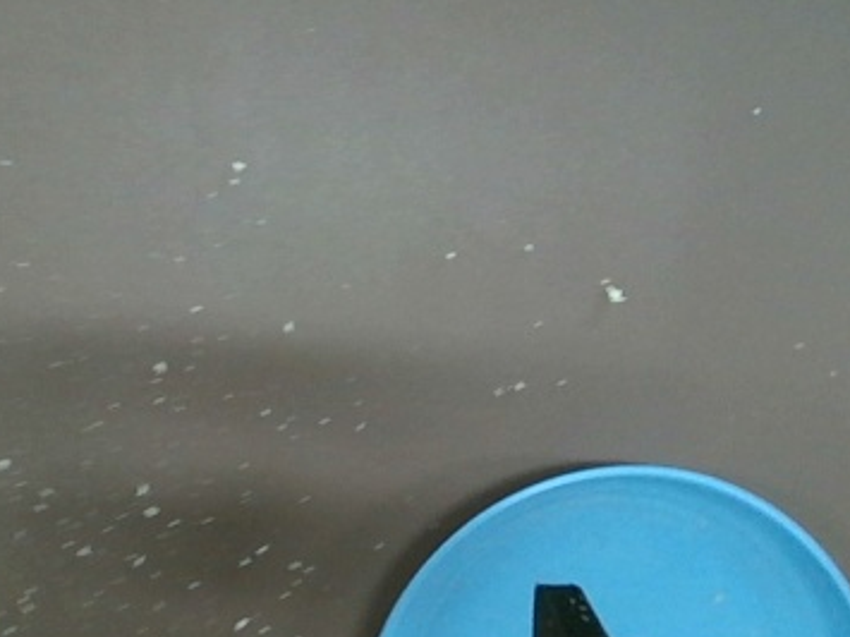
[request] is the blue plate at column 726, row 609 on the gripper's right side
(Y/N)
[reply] Y.
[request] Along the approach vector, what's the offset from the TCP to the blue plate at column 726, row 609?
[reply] 0.190 m.
